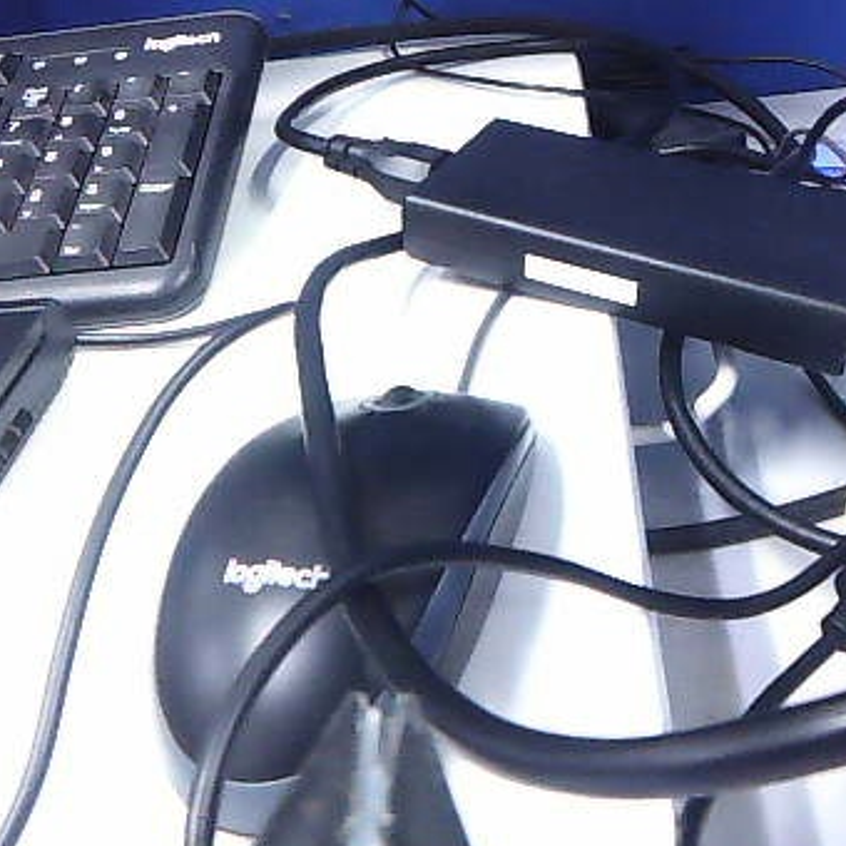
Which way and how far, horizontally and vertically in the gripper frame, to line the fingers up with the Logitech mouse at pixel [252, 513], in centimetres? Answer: Aligning the claw with the Logitech mouse at pixel [252, 513] in the gripper's own frame takes 3.7 centimetres left and 6.9 centimetres down.
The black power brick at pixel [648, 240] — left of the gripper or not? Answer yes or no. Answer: No
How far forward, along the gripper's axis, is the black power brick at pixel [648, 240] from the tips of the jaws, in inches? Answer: 8.2 inches forward.
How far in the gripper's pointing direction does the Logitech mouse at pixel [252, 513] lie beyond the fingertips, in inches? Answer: About 3.8 inches along the axis.
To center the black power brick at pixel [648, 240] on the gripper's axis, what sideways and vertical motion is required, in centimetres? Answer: Move the gripper 5.0 centimetres right and 7.3 centimetres down.
